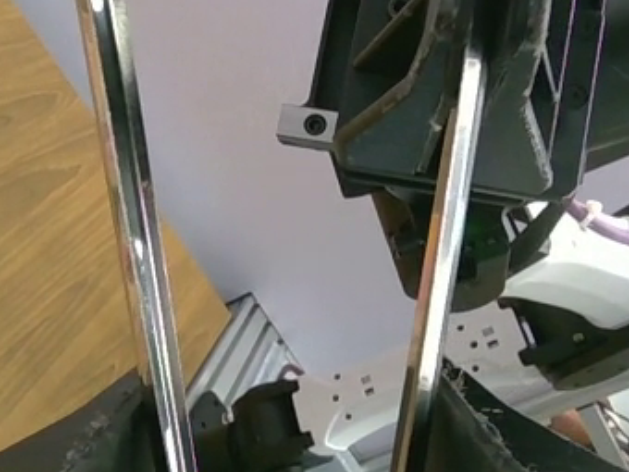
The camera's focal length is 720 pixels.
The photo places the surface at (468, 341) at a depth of 571 millimeters.
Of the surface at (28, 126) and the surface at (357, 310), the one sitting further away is the surface at (357, 310).
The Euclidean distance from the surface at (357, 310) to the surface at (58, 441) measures 843 millimeters.
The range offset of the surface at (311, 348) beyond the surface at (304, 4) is 180 millimeters.
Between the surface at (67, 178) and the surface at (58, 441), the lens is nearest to the surface at (58, 441).
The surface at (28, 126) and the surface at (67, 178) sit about 62 millimeters from each other.
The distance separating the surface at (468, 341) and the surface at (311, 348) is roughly 418 millimeters.
